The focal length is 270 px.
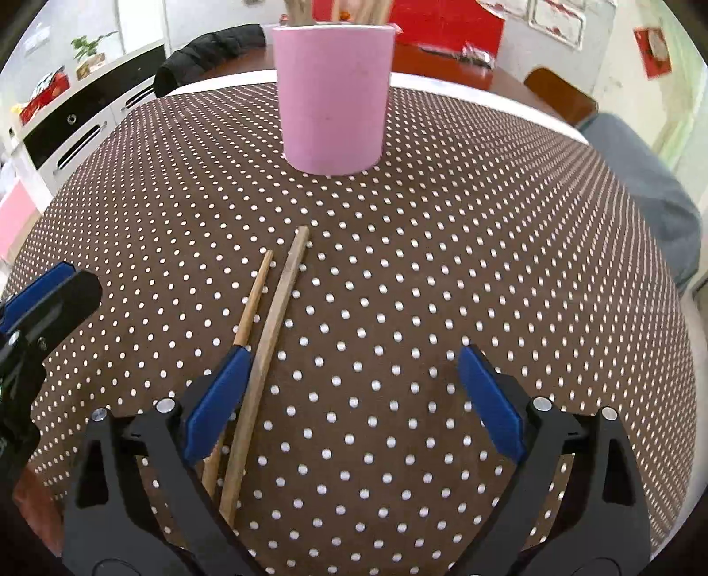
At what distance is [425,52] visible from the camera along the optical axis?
1.940 feet

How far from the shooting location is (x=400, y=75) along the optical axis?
0.359 m

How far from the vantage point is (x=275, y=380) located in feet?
0.361

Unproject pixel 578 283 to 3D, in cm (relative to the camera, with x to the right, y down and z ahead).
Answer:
(15.7, 0.7, 14.6)

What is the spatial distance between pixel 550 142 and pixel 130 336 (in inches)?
19.03

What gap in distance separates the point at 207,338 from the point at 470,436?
0.131 metres

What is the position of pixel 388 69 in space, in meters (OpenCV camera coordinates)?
(0.022, -0.133, 0.142)

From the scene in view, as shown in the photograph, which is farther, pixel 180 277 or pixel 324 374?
pixel 180 277

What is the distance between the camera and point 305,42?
109 mm

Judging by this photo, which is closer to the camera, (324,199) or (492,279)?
(492,279)

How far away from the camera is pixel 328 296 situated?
0.447 ft

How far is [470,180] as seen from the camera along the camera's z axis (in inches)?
7.71

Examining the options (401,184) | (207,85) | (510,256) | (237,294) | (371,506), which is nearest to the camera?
(371,506)

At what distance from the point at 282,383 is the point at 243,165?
17.0cm

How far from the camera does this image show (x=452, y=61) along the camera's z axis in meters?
0.549

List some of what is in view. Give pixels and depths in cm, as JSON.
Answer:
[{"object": "tall round pink cup", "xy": [332, 98], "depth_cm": 14.0}]

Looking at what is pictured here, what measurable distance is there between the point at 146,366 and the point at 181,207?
0.385 feet

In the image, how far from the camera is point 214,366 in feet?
0.362
